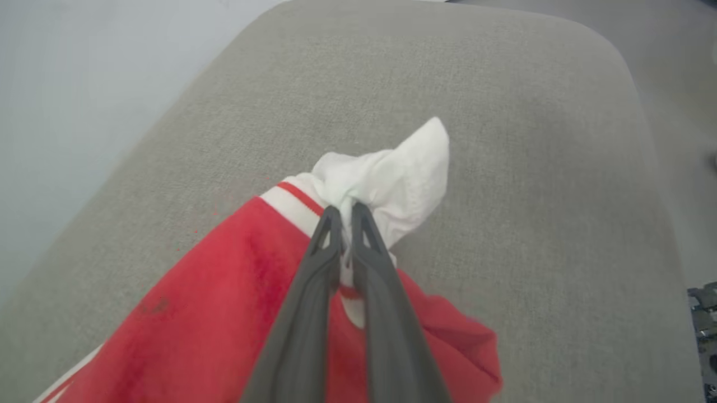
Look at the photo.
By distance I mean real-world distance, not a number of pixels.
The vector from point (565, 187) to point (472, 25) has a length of 9.7 in.
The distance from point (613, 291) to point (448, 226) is 4.6 in.
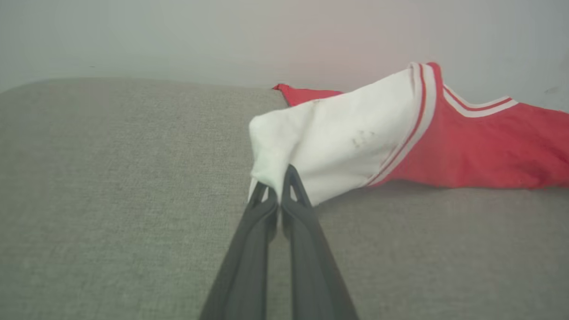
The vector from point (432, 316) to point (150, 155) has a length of 9.9 in.
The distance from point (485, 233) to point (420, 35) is 16.4 in.
